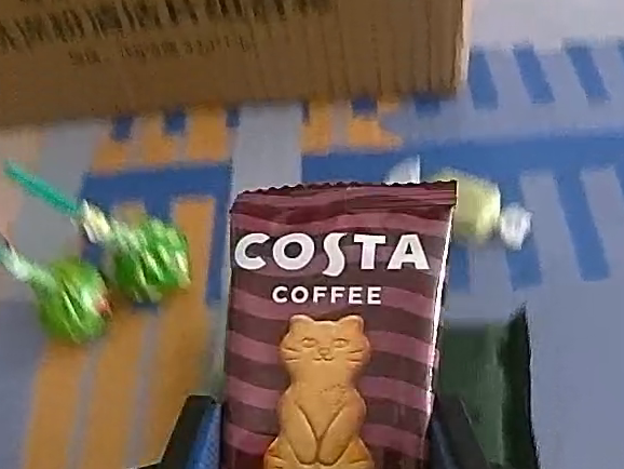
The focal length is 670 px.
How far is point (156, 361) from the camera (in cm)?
19.8
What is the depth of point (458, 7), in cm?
21.3
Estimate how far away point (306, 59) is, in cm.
23.7
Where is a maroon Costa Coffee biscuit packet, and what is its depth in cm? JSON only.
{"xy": [333, 267], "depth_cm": 12.1}
